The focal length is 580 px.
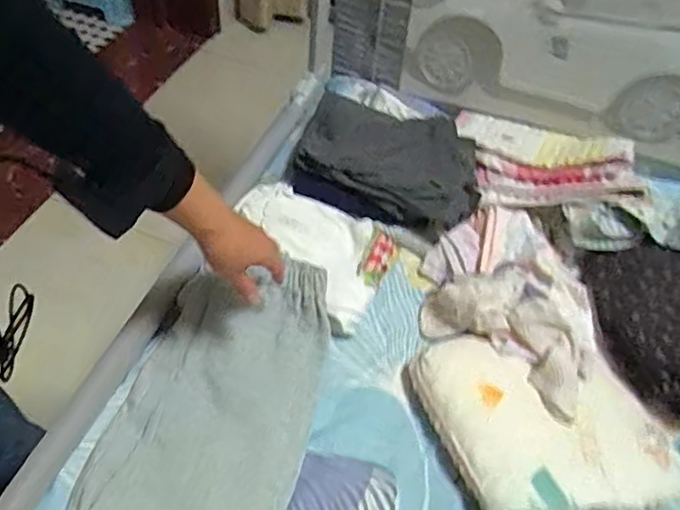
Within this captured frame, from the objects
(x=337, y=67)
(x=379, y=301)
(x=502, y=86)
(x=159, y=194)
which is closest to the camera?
(x=159, y=194)

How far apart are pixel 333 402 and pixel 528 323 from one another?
0.814 ft

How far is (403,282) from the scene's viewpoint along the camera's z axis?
0.78 m

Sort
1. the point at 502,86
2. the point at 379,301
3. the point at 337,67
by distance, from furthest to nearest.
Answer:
the point at 502,86 > the point at 337,67 > the point at 379,301

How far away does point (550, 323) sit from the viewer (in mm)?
682

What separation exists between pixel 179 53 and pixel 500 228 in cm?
153.1

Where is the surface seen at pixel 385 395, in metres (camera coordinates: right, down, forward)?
(0.055, 0.171, 0.699)

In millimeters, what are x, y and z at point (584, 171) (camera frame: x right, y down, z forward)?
(332, -112, 806)

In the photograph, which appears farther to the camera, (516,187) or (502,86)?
(502,86)

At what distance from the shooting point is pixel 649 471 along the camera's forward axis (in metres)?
0.63

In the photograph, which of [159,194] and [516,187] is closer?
[159,194]

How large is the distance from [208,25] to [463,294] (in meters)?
1.57

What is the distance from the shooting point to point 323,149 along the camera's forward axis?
77.0cm

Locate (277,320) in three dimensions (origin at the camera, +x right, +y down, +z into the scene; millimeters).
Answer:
(-77, 80, 694)

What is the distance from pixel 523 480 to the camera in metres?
0.60

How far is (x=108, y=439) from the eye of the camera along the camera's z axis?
0.60 meters

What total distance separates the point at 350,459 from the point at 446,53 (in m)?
1.44

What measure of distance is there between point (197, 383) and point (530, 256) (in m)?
0.45

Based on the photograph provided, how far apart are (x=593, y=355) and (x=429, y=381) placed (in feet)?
0.68

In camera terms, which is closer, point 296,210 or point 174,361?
point 174,361

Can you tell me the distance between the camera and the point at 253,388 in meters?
0.66

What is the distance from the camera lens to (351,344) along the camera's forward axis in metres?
0.71

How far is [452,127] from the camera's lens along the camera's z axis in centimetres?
81.2
